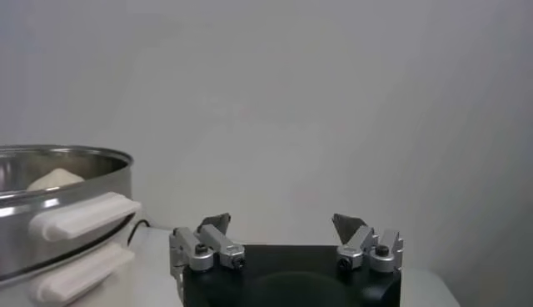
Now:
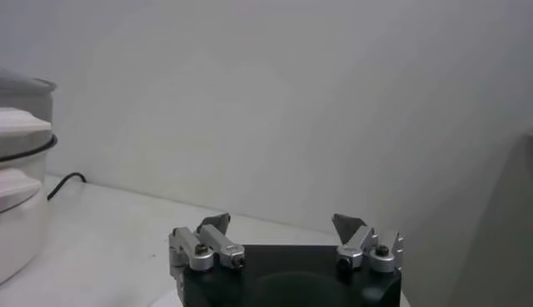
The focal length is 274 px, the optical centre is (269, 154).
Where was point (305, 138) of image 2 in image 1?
[353, 172]
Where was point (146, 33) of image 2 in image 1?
[193, 88]
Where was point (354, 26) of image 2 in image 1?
[393, 60]
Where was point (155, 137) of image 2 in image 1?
[208, 181]
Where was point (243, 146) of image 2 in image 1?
[293, 184]
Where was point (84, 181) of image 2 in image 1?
[148, 226]
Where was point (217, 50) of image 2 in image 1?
[260, 97]
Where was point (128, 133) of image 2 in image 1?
[184, 179]
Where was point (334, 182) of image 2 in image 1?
[387, 213]
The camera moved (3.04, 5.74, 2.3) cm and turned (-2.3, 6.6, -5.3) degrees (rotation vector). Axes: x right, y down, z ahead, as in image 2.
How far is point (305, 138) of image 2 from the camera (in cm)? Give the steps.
In image 1: (353, 172)
Lens distortion: small
With the camera's turn undone = (353, 172) rotated by (2.3, -6.6, 5.3) degrees = (318, 167)
Disparity in y = 167 - 138 = 29 px
Pixels from centre = 167 - 154 = 13 px
Depth = (focal length × move down - pixels from centre × move ahead) / disparity = (274 × 5.74 - 13 × 2.3) / 29 = (1572.76 - 29.9) / 29 = 1542.86 / 29 = 53.2 cm
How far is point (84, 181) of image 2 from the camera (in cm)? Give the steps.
In image 1: (148, 226)
Lens distortion: small
With the camera's turn undone = (148, 226) rotated by (2.3, -6.6, 5.3) degrees = (103, 205)
Disparity in y = 205 - 181 = 24 px
Pixels from centre = 205 - 154 = 51 px
Depth = (focal length × move down - pixels from centre × move ahead) / disparity = (274 × 5.74 - 51 × 2.3) / 24 = (1572.76 - 117.3) / 24 = 1455.46 / 24 = 60.6 cm
